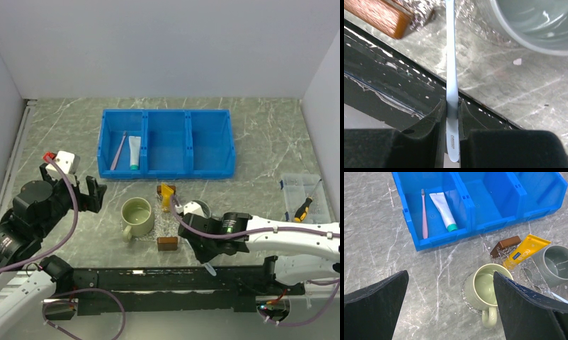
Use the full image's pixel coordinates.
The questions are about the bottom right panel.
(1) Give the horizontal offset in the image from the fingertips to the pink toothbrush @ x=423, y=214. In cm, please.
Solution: left: 9.7 cm
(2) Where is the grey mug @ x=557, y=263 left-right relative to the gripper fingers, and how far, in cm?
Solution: right: 29.1 cm
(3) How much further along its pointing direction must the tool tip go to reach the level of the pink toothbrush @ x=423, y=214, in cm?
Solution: 31.1 cm
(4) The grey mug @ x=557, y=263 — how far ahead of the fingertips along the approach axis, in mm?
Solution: 176 mm
